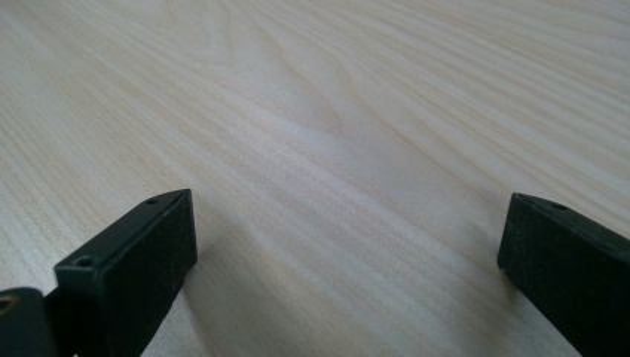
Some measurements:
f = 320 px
Does the surface at 135,36 or the surface at 335,341 sit farther from the camera?
surface at 135,36
Guess how far the surface at 519,104 is from the lens. I need it in m. Round it. Number only.
0.13
Estimate how far from the lens the surface at 196,320 is. I need it in m. Round it. Number only.
0.09
depth of the surface at 89,198
I need it in m. Round it. Number only.
0.11
Estimate the true distance between the surface at 568,237 and the surface at 488,94. I need it in m. Round it. Number only.
0.08
How far back from the lens is the surface at 568,237 (m)? Round it. Number only.
0.07
Find the depth of the surface at 488,94. I need it in m. Round it. Number only.
0.13
How far off is the surface at 335,341 from the surface at 196,320 (m)? Round it. Number only.
0.04
